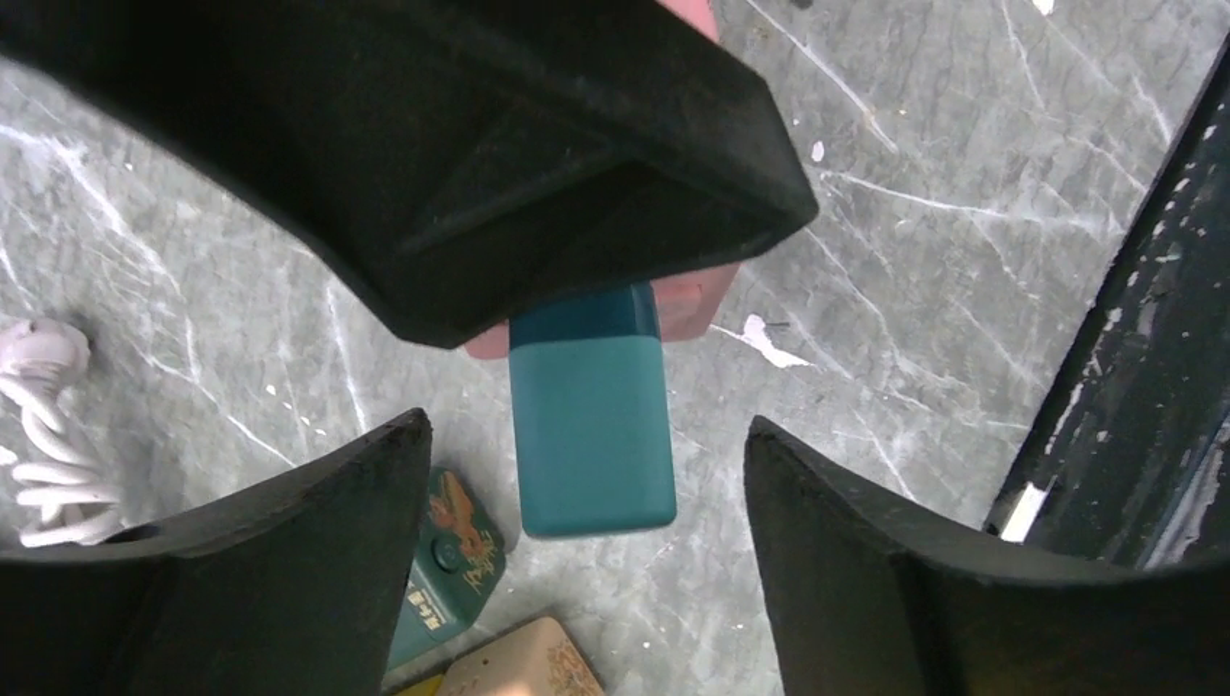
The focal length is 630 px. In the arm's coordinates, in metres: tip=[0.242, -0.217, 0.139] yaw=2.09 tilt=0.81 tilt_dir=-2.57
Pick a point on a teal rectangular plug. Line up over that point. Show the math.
Teal rectangular plug: pixel (595, 464)
Spot straight below the gripper: (587, 425)
Error right in the image ≈ 0.005 m
Error up in the image ≈ 0.002 m
Image right, in the arm's axes = (cos(yaw), sin(yaw)) = (cos(2.09), sin(2.09)) = (-0.496, 0.868)
Image up, in the arm's axes = (-sin(yaw), cos(yaw)) = (-0.868, -0.496)
Move = error right × image right + error up × image up = 0.005 × (-0.496, 0.868) + 0.002 × (-0.868, -0.496) = (-0.004, 0.003) m
New position = tip + move = (0.242, -0.217) + (-0.004, 0.003) = (0.238, -0.214) m
Distance to move = √((-0.004)² + 0.003²) = 0.005 m
Already lined up (within 0.02 m)? 0.005 < 0.02, so yes
